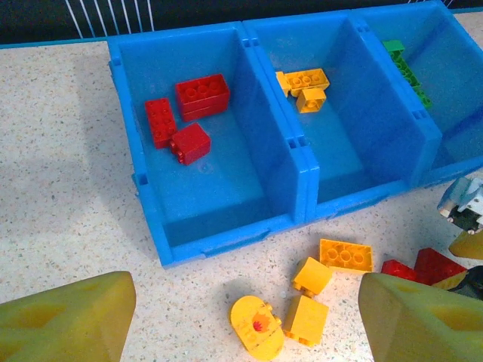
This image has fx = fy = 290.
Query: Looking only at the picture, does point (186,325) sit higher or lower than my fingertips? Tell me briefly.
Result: In the picture, point (186,325) appears lower than the fingertips.
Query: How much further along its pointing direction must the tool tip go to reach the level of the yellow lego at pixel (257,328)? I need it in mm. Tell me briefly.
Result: About 123 mm, forward only.
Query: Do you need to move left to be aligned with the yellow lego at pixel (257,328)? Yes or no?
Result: No.
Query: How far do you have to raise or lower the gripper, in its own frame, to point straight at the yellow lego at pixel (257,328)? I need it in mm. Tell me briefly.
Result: Just 188 mm down.
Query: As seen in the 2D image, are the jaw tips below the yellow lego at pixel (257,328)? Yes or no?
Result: No.
